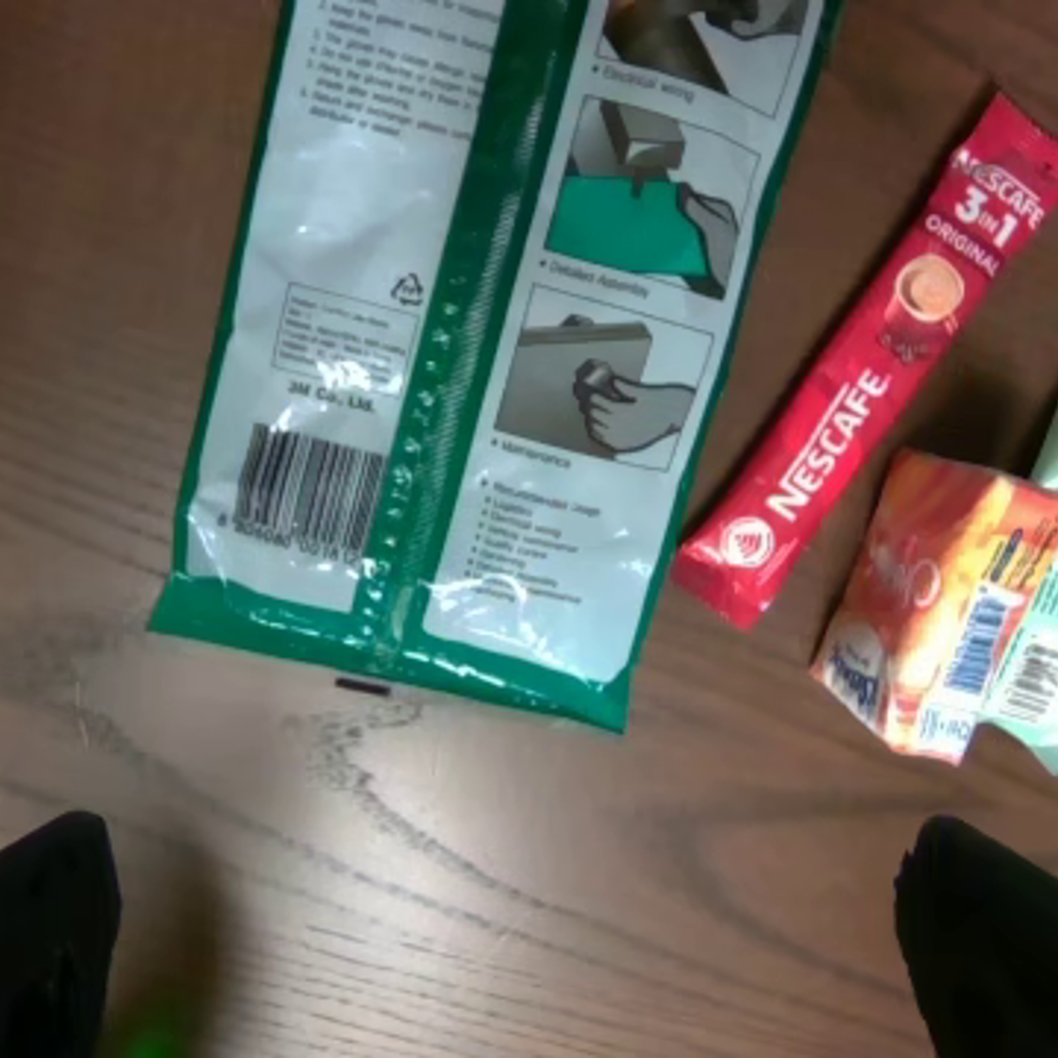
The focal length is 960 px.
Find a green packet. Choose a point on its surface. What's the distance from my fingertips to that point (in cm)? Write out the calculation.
Where the fingertips would meet: at (492, 868), depth ~ 9.5 cm
Green packet: at (433, 324), depth ~ 24.7 cm
Ahead = object depth - fingertip depth = 24.7 - 9.5 = 15.2 cm
Right of the fingertips ~ -1.7 cm
Down from the fingertips ~ -8.7 cm
Straight-line distance = sqrt(ahead**2 + right**2 + down**2) = sqrt(15.2**2 + (-1.7)**2 + (-8.7)**2) = 17.6 cm
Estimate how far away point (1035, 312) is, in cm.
27.0
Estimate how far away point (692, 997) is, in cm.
31.7
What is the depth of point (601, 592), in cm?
26.5
